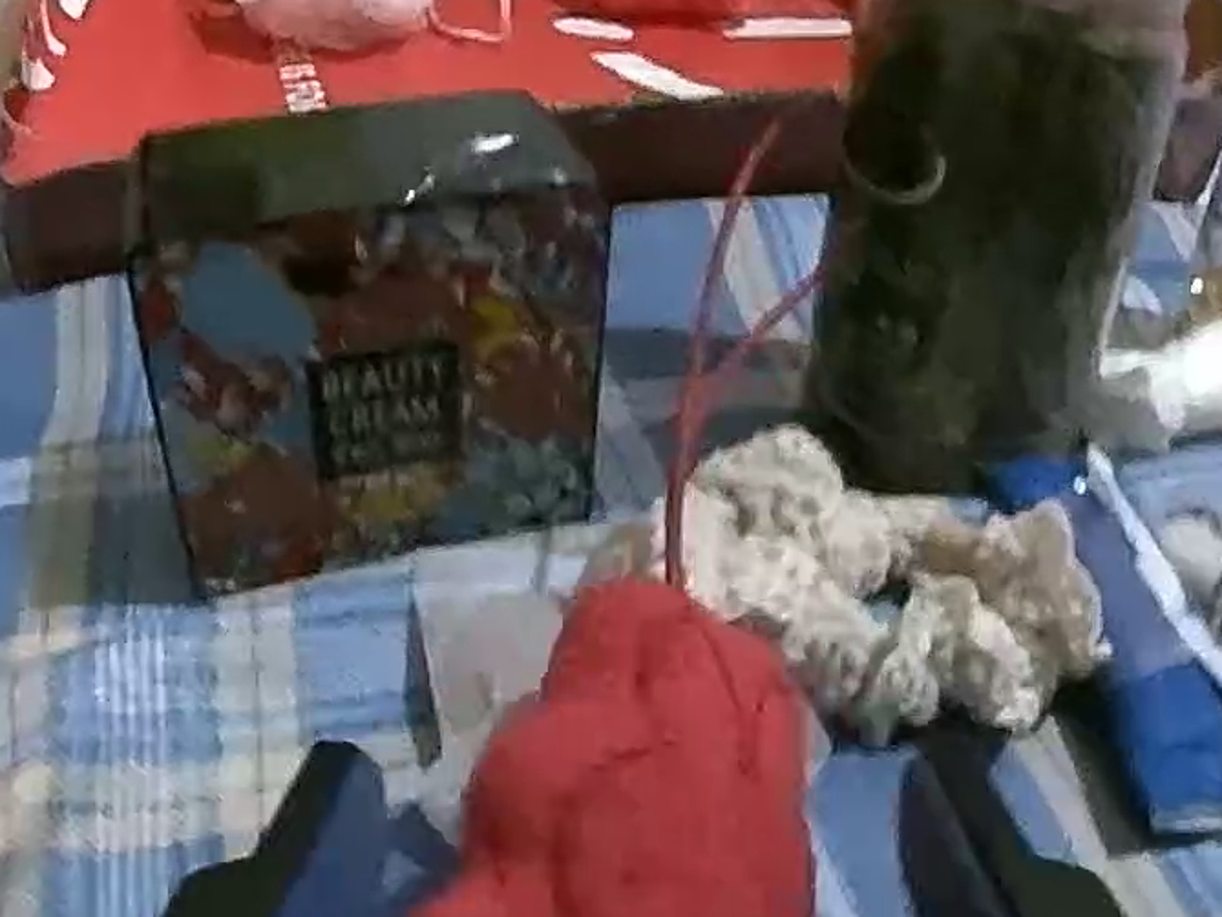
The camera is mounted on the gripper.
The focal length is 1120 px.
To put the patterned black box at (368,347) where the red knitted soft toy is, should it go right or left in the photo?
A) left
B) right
B
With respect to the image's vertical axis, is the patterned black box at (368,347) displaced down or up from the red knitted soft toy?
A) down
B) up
B
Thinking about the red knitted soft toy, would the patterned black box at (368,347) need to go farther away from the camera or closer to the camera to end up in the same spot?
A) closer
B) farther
A
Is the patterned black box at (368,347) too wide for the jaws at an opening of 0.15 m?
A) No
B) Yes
A
